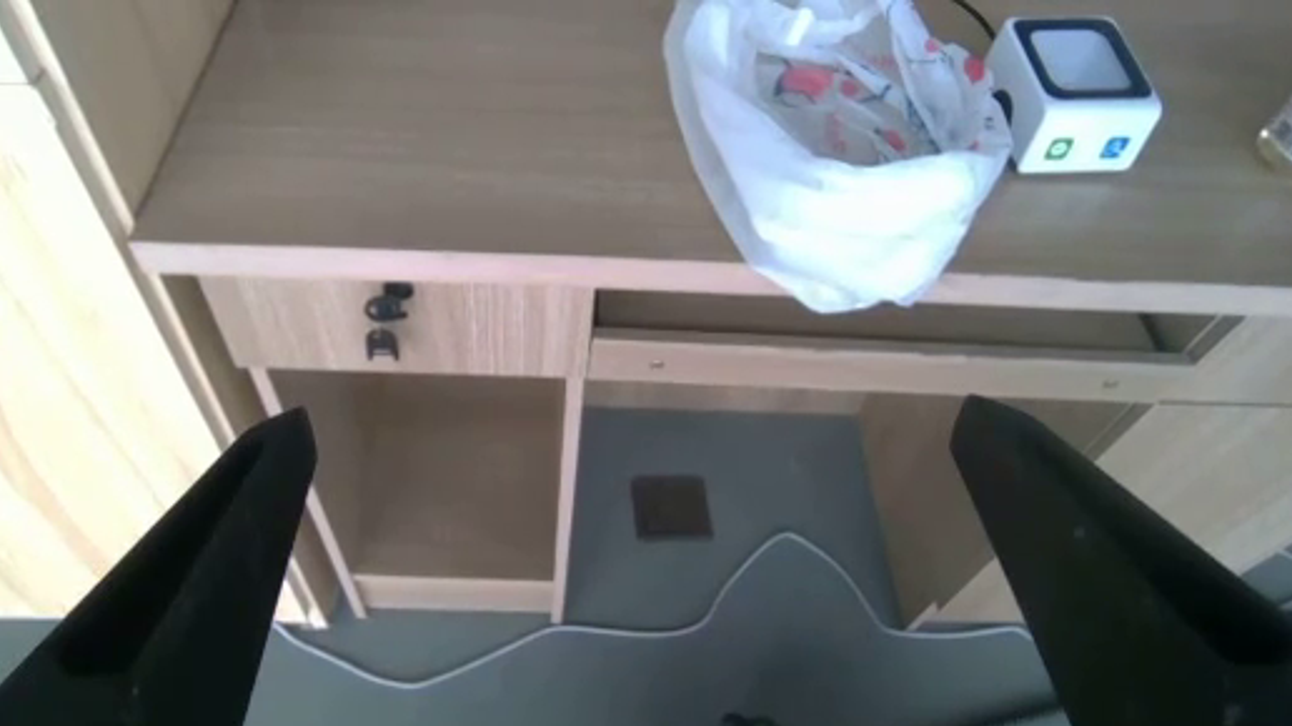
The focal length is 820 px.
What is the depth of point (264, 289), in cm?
60.8
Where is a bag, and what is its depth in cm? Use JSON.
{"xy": [845, 128], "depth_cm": 66.6}
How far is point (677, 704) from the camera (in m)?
1.110
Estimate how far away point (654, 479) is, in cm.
128.9
